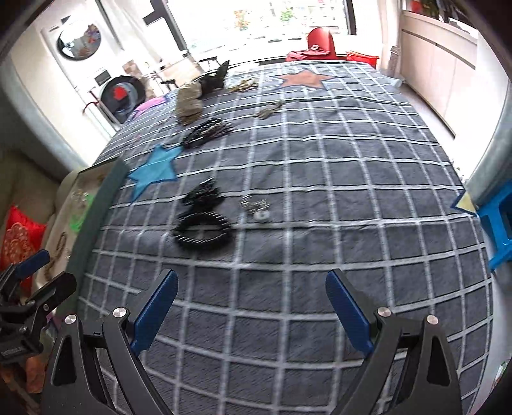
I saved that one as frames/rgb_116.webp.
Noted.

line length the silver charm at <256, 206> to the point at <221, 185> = 54 millimetres.
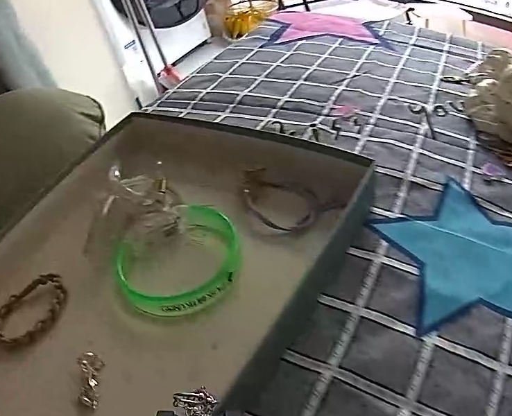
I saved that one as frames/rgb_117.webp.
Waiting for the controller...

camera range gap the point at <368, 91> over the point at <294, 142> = 111 millimetres.
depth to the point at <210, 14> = 2019 millimetres.
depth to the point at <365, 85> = 404 millimetres.
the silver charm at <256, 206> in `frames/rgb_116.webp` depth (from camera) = 191 millimetres.
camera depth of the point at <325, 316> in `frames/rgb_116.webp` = 126 millimetres.
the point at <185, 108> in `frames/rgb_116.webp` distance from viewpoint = 327 millimetres.
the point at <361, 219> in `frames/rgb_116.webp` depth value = 156 millimetres.
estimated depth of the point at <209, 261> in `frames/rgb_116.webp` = 173 millimetres.
